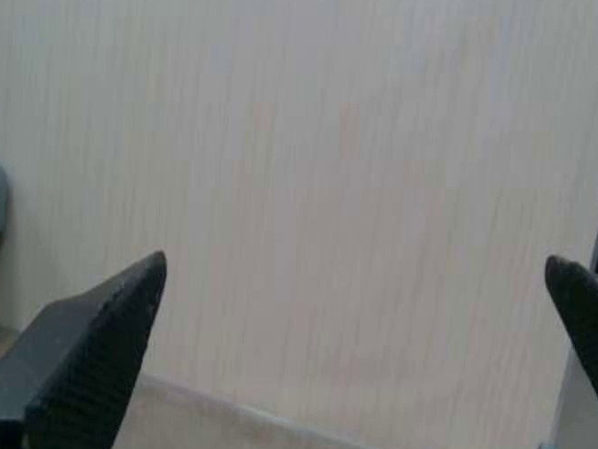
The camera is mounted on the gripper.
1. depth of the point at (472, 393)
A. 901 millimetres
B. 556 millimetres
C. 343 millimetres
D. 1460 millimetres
A
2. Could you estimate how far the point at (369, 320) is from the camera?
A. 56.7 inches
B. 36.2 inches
B
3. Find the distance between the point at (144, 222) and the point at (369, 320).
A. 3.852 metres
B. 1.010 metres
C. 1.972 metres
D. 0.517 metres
D
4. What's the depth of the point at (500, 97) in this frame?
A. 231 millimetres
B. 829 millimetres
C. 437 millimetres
B
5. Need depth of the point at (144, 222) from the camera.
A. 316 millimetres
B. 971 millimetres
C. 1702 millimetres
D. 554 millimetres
B
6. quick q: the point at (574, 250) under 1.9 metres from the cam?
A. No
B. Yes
B
